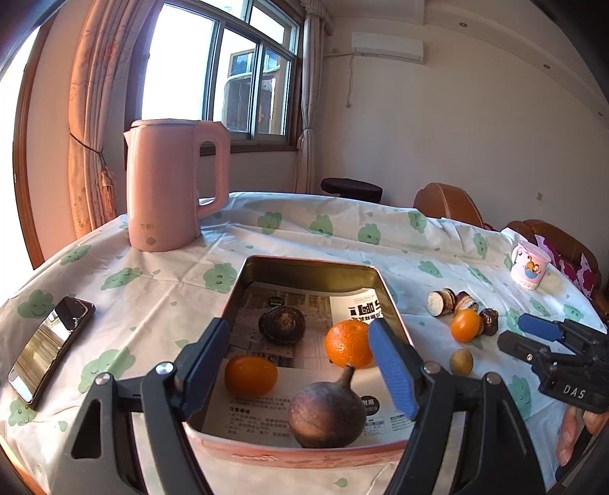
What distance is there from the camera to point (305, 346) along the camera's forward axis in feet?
0.668

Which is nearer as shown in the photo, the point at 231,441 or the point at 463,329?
the point at 231,441

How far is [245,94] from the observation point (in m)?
1.456

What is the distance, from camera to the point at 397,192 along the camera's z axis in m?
2.288

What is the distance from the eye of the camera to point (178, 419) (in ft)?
0.168

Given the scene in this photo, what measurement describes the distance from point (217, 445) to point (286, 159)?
7.439 ft

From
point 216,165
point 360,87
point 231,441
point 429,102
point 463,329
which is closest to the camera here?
point 231,441

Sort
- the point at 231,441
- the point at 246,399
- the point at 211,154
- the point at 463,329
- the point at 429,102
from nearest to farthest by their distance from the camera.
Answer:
the point at 231,441
the point at 246,399
the point at 463,329
the point at 211,154
the point at 429,102

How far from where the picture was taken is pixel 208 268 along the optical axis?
30.1 cm

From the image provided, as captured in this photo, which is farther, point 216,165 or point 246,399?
point 216,165

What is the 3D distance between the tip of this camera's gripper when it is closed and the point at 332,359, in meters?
0.069

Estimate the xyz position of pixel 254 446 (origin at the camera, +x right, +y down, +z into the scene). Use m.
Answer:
(-0.021, 0.090, 0.085)

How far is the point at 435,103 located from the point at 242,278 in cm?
265.9

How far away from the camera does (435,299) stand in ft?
0.820

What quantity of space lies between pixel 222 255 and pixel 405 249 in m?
0.330

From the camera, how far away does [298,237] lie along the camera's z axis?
398 mm

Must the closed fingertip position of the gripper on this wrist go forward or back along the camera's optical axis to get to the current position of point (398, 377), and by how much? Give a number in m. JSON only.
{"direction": "back", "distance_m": 0.056}

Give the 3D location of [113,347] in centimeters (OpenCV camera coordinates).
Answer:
(-17.6, 8.3, 15.8)

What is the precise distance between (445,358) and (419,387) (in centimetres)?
17.5

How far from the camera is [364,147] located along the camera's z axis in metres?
2.228

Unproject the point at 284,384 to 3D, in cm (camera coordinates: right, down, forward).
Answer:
(-1.0, 9.8, 16.5)

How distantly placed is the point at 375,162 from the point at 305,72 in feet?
3.983

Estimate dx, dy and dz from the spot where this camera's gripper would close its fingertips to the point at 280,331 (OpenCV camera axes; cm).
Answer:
(-1.5, 2.6, 6.4)

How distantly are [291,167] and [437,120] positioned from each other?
1.666 metres

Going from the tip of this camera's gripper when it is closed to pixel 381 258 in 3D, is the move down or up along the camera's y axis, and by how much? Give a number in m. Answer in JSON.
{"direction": "up", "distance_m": 0.039}

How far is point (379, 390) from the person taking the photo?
0.531 feet

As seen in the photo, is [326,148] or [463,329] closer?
[463,329]
